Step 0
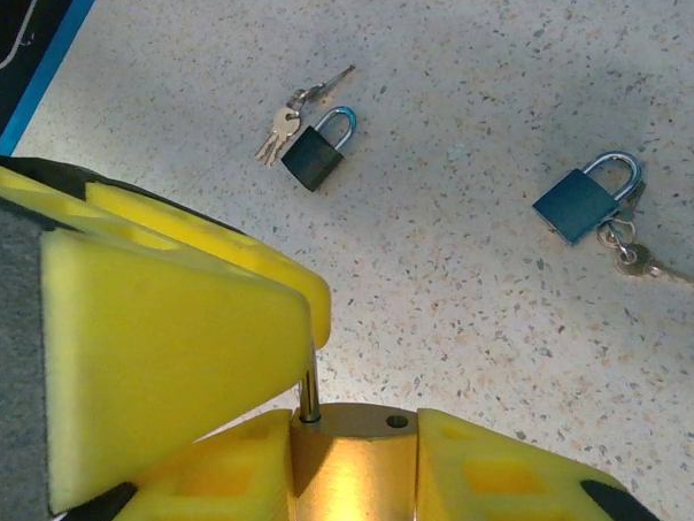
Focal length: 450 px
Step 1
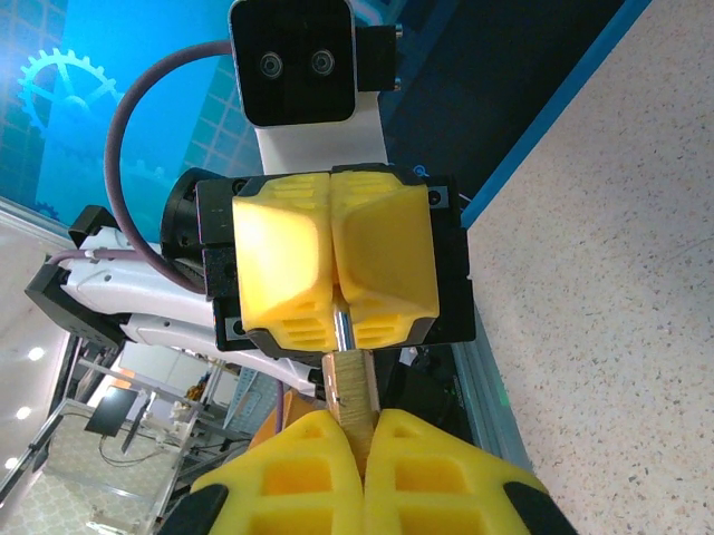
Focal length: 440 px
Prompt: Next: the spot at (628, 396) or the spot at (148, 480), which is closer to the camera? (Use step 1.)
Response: spot at (628, 396)

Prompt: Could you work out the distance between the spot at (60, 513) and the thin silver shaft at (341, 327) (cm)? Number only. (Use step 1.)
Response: 396.8

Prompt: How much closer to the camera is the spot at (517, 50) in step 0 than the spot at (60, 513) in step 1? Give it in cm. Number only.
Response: 279.6

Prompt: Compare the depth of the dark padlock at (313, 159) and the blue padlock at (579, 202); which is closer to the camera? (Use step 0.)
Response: blue padlock

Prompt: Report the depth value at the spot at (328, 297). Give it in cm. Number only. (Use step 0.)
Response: 10.1

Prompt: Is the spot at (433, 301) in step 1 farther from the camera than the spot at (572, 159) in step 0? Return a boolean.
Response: false

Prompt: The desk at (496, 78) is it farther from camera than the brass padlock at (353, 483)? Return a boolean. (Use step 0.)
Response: true

